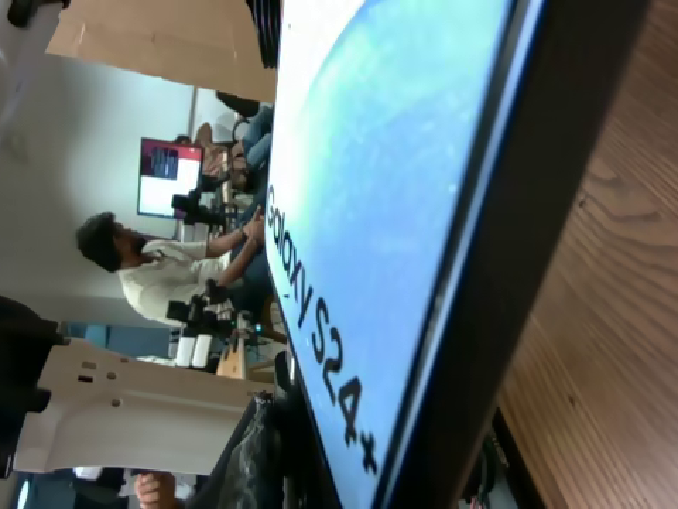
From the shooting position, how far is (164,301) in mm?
1843

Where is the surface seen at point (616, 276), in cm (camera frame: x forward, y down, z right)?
(32.9, 1.5, 19.1)

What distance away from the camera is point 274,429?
8.2 centimetres

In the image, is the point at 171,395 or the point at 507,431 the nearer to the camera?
the point at 171,395

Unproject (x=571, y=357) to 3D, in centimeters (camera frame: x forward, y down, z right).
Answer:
(35.5, 7.7, 17.3)

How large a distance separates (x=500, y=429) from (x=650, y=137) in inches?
10.08

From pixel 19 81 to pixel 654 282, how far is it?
35.9 centimetres

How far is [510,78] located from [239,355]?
183.2 centimetres

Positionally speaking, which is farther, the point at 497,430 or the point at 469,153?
the point at 497,430

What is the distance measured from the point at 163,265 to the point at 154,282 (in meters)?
0.103

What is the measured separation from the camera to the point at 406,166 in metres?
0.046

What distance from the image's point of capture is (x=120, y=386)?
266mm

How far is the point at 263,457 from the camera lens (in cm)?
6.9

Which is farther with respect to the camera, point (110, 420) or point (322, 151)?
point (110, 420)

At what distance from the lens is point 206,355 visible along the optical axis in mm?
1896

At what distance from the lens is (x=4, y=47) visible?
143 millimetres

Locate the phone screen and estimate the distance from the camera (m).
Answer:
(380, 212), 0.052 m

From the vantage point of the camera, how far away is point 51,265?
340.6 cm
